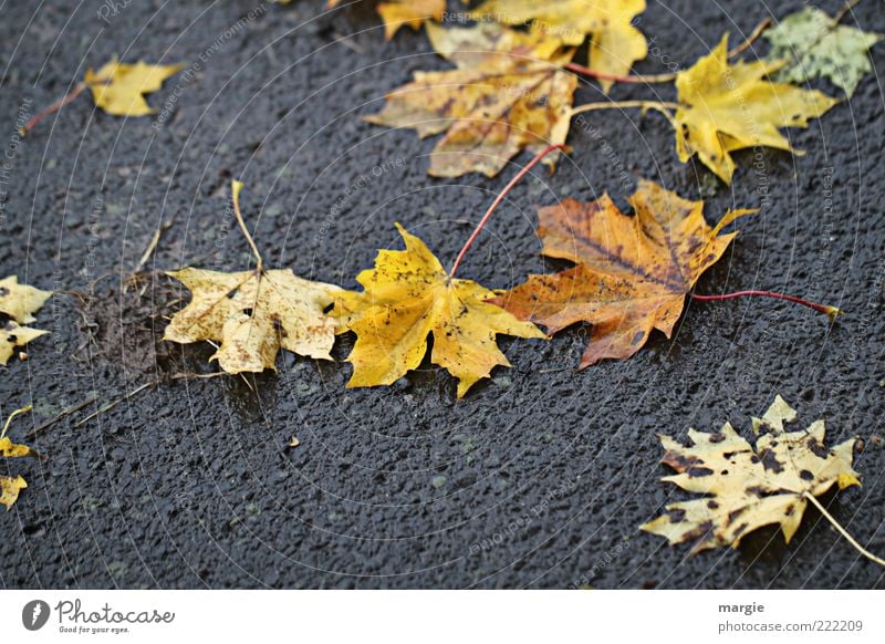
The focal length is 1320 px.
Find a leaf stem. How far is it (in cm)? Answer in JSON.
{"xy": [777, 295], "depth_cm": 68.6}
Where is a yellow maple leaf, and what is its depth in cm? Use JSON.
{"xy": [749, 480], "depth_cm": 61.4}
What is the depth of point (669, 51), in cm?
79.8
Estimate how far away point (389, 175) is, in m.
0.763
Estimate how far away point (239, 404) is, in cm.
67.1
